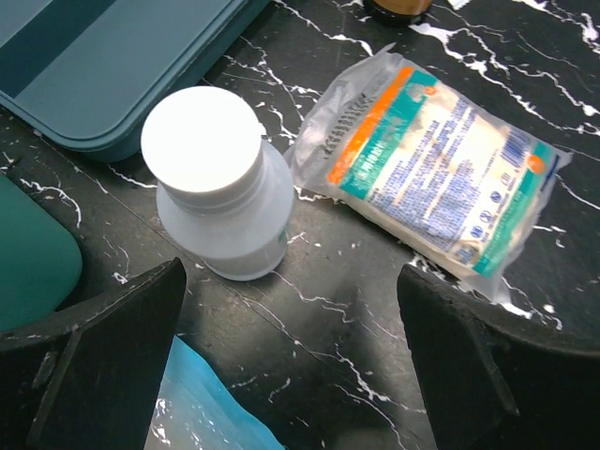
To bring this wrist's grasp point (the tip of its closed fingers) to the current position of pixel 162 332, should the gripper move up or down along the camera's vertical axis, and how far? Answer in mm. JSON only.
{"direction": "down", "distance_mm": 18}

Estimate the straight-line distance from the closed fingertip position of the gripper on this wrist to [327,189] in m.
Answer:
0.052

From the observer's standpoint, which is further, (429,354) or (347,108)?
(347,108)

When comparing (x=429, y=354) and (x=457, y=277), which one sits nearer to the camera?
(x=429, y=354)

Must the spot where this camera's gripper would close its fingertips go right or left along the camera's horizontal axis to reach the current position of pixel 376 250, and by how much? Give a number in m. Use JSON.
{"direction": "right", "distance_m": 0.044}

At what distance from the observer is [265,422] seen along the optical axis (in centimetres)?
16.2

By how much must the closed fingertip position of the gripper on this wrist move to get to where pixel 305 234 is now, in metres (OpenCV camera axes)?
(0.008, -0.015, 0.036)

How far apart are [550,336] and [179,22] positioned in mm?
229

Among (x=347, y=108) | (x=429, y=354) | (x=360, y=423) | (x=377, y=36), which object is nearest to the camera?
(x=429, y=354)

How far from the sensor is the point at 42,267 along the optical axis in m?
0.165

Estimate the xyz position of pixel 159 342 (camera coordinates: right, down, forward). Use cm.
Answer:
(-4.5, 3.9, 12.5)

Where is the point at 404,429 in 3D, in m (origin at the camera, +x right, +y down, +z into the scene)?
(0.050, 0.091, 0.164)

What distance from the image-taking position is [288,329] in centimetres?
17.3

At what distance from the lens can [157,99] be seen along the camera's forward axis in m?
0.173

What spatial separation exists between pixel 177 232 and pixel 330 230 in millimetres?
91

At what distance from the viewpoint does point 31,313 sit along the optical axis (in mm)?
164

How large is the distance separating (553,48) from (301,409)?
255 mm

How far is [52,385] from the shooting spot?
71 millimetres

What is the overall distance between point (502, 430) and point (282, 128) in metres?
0.165

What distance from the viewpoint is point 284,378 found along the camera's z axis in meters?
0.167

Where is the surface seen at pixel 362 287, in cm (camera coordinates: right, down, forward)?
(3.4, 2.9, 18.0)

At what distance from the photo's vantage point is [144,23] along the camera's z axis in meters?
0.210

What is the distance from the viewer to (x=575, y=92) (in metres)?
0.217

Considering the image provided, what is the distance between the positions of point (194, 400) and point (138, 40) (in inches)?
7.54

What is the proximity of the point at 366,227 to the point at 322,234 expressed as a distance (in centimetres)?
2.3

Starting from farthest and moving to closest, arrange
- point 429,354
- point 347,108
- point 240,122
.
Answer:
1. point 347,108
2. point 429,354
3. point 240,122

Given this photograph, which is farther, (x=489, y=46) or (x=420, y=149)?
(x=489, y=46)
